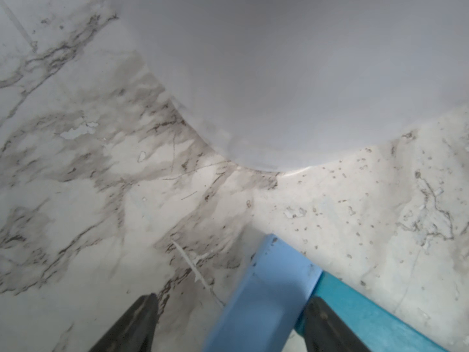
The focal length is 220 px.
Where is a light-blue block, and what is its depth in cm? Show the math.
Position in the image: (245, 343)
Endpoints: (231, 296), (291, 330)
Size in pixels = sqrt((291 - 231)^2 + (330 - 296)^2) = 69 px
Physical size: about 3.0 cm
Distance from the camera = focal length * physical size / size in pixels = 220 * 3.0 / 69 = 9.6 cm
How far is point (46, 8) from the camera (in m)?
0.153
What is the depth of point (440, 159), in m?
0.133
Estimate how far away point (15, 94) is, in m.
0.137
